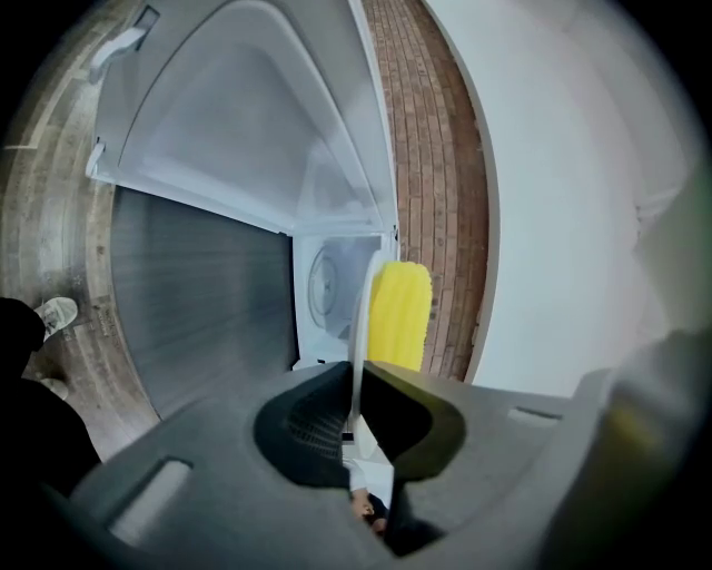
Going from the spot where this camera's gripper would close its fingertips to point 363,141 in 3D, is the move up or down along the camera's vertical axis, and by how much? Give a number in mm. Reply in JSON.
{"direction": "up", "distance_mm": 148}

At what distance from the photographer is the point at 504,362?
587 millimetres

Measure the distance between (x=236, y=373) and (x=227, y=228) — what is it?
253 millimetres

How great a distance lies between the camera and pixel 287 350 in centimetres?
38.4

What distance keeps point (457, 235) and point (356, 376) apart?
2.670 ft

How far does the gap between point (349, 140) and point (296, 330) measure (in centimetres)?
42.2

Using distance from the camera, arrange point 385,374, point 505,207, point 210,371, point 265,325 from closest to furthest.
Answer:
point 385,374 < point 210,371 < point 265,325 < point 505,207

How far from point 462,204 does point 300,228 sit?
74.9 centimetres

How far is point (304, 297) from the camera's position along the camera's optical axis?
389 mm

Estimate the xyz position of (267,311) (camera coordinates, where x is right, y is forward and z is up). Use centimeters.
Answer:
(-18.8, 32.9, -6.1)

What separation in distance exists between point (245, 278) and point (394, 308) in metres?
0.272

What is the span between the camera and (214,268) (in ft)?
0.692

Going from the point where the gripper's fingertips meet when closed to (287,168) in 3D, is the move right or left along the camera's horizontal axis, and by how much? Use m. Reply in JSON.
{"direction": "left", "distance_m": 0.070}

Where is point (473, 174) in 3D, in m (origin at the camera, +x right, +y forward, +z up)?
(0.567, 0.630, 0.525)

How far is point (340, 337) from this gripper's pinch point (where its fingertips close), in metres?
0.358

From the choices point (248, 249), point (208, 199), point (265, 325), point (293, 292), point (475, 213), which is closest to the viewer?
point (208, 199)

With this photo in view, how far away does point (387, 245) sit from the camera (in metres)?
0.319

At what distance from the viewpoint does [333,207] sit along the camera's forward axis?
22.6 centimetres

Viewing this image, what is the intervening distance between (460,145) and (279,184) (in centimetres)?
96.0

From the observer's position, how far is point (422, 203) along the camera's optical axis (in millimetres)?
722

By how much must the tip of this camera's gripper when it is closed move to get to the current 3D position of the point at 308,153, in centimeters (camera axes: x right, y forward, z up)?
(-4.5, -0.2, 15.3)

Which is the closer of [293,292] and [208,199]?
[208,199]

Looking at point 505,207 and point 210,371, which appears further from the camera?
point 505,207

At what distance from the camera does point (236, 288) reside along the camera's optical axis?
253mm

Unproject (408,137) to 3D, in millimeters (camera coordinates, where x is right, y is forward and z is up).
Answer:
(271, 683, 748)

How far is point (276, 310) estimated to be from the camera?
0.357 meters

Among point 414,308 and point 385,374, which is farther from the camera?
point 414,308
